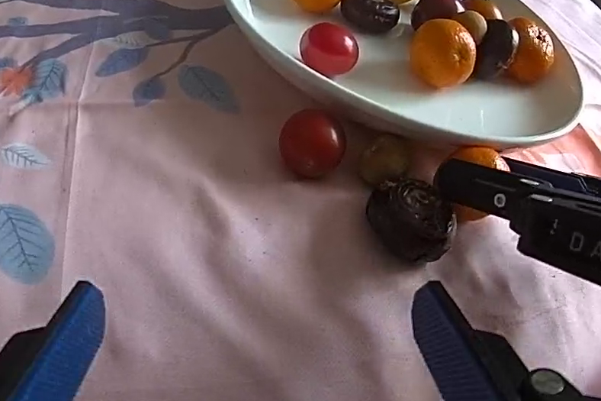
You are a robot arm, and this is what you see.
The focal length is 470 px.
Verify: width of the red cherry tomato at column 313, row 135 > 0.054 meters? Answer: No.
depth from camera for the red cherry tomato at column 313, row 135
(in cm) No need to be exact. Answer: 21 centimeters.
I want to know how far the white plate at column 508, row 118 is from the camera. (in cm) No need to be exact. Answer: 26 centimeters.
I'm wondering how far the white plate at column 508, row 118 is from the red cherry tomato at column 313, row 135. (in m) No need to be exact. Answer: 0.14 meters.
